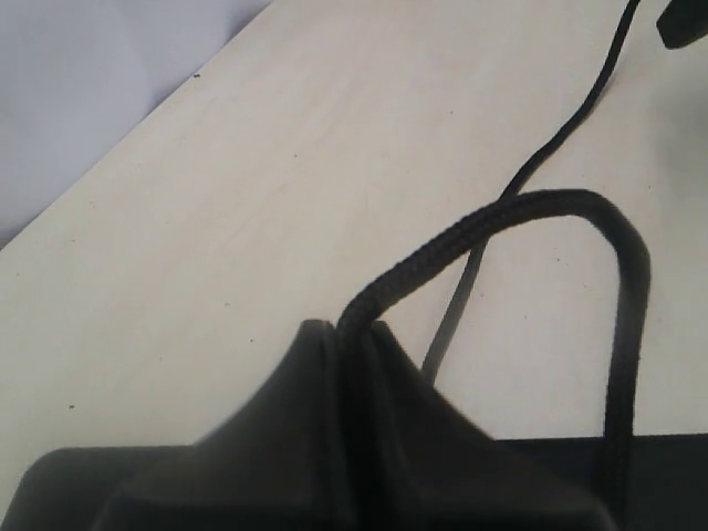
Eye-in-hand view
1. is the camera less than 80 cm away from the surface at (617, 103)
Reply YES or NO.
YES
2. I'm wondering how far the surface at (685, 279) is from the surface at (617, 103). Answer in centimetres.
A string stretched from the surface at (617, 103) to the surface at (685, 279) would measure 16.1 cm.
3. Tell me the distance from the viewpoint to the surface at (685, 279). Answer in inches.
The distance between the lens and the surface at (685, 279) is 10.7 in.
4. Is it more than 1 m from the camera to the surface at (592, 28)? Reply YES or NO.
NO
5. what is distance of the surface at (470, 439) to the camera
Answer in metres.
The surface at (470, 439) is at a depth of 0.071 m.
